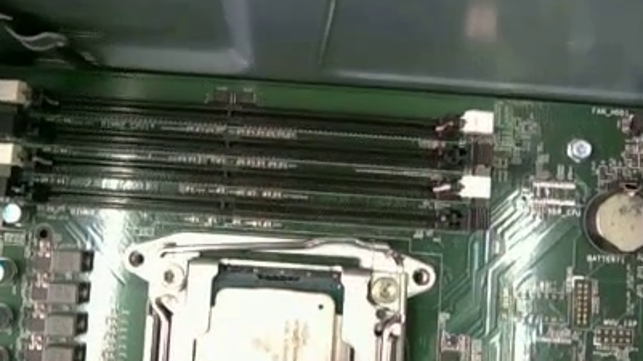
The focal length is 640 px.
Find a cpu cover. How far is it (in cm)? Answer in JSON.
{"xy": [385, 348], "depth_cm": 20.3}
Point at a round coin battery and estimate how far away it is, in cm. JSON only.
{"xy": [621, 220], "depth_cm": 20.8}
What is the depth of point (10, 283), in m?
0.209
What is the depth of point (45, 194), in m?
0.208
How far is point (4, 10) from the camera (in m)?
0.181
